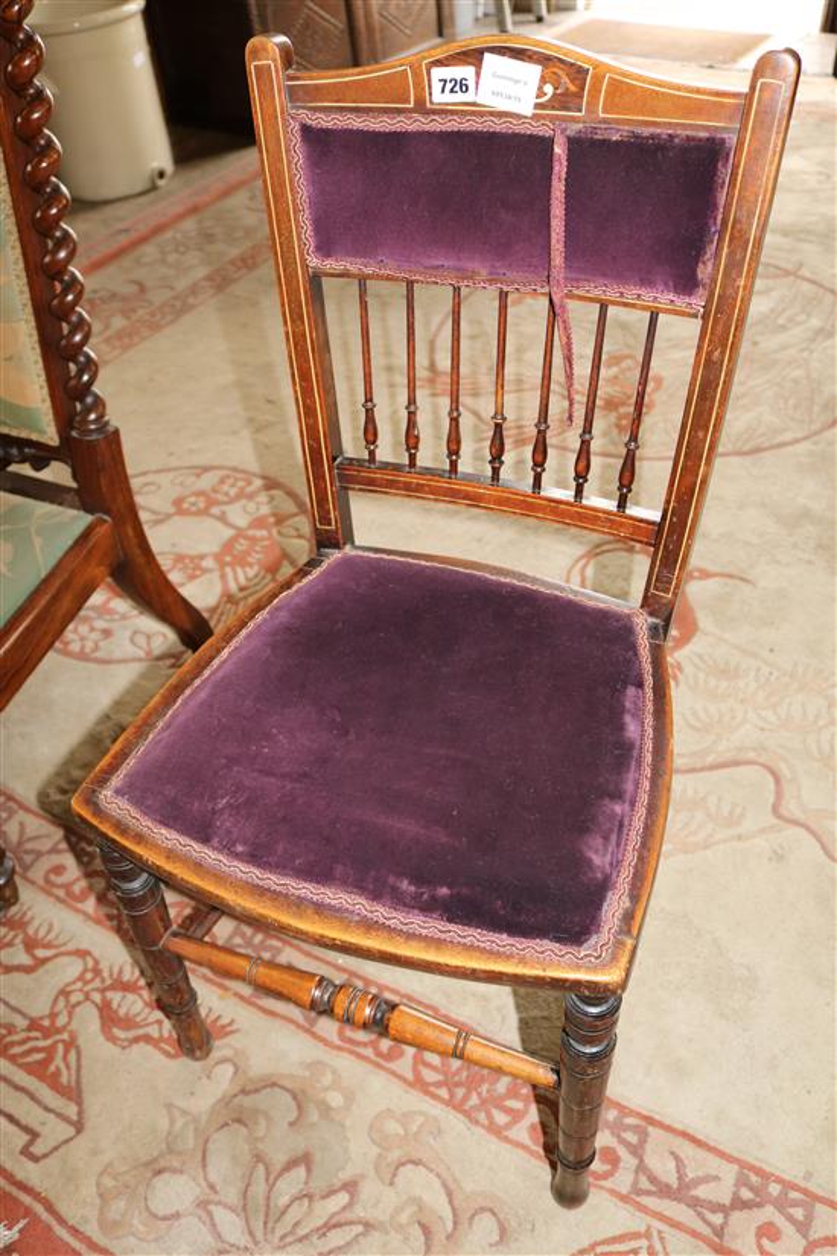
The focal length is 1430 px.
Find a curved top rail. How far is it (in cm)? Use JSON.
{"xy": [554, 98], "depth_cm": 107.0}
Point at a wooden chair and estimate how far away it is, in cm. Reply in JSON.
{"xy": [458, 667], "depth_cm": 119.3}
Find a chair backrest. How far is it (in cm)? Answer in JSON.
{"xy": [522, 232], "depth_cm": 113.5}
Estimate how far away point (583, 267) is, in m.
1.13
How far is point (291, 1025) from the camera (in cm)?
140.4
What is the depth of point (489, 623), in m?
1.23
